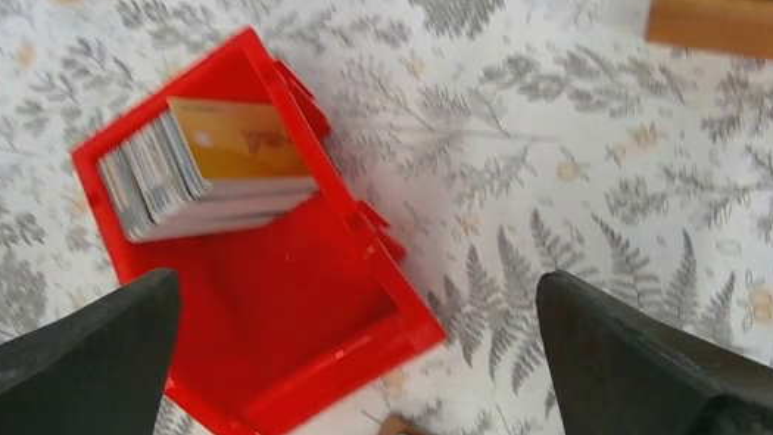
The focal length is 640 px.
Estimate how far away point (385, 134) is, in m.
0.369
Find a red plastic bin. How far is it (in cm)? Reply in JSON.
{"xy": [305, 311], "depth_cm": 35.5}
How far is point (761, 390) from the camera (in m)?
0.080
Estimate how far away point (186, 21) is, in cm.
43.8
